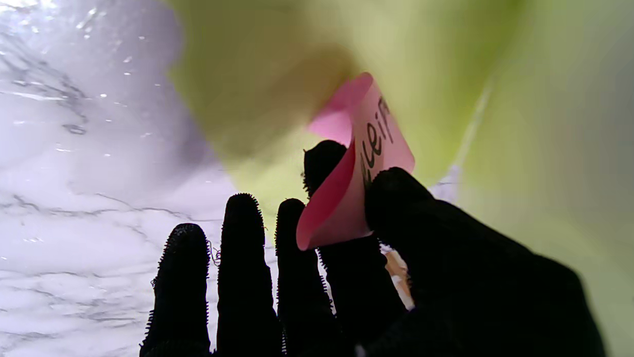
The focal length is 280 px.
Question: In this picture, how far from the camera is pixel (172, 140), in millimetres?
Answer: 145 millimetres, roughly.

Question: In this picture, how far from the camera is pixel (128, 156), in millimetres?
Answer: 140 millimetres, roughly.

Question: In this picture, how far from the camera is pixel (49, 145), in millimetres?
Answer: 120 millimetres, roughly.

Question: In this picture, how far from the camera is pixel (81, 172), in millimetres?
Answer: 135 millimetres, roughly.

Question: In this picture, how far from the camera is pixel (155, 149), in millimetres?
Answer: 144 millimetres, roughly.

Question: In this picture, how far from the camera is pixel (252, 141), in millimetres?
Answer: 169 millimetres, roughly.

